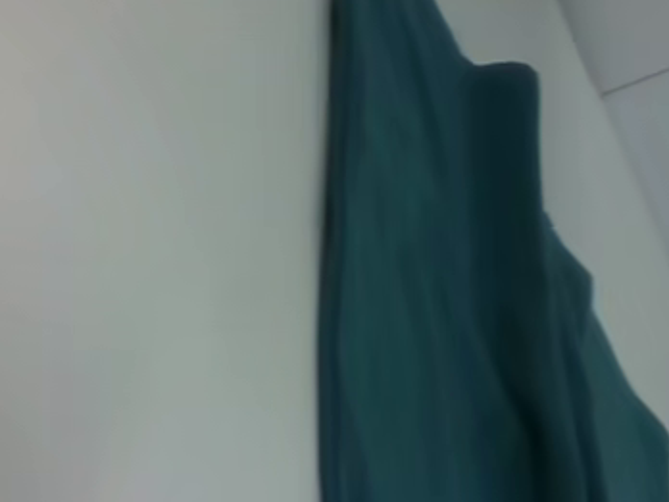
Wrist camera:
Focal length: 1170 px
Query: Give me the difference in range between the surface at (425, 366) and the surface at (177, 187), the first being farther.
Result: 127 mm
Query: Depth reading at the surface at (222, 487)?
Result: 257 mm
Query: Quick one: depth of the surface at (297, 127)?
Result: 373 mm
Query: Which one's nearer, the surface at (27, 356) or the surface at (612, 387)?
Result: the surface at (27, 356)
Query: From this vantage point, how far off is the surface at (248, 412)?
Result: 281 mm
Query: Can you measure the surface at (177, 187) to the surface at (27, 356)?
Result: 84 mm
Query: Taking depth into account, what's the distance between the surface at (425, 366) and the surface at (248, 412)?
Result: 138 mm
